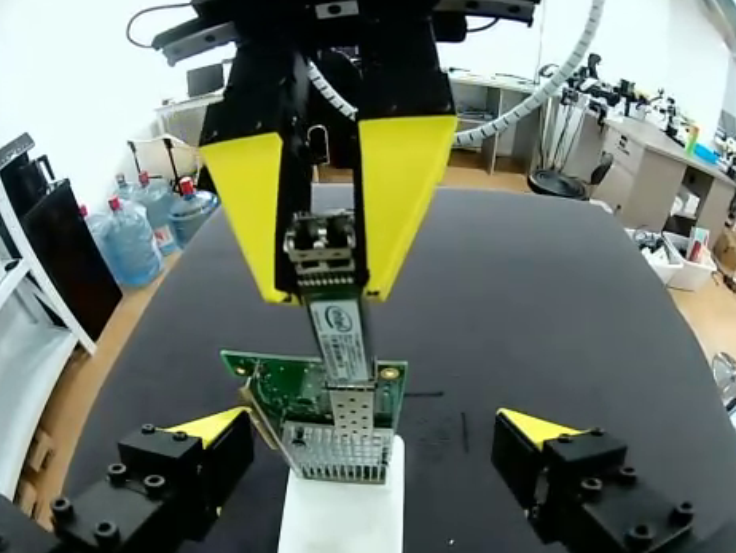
farther from camera (the circuit board at [268, 381] vs the optical module at [336, 322]): the circuit board
depth reading for point [588, 155]: 1.71 m
distance camera to point [101, 316]: 1.26 m
camera proximity point [521, 147] vs point [622, 156]: point [622, 156]
front-most of point [446, 59], point [499, 394]: point [499, 394]
depth of point [258, 346]: 0.30 m
measured distance point [521, 147] to the optical module at [336, 322]: 2.92 m
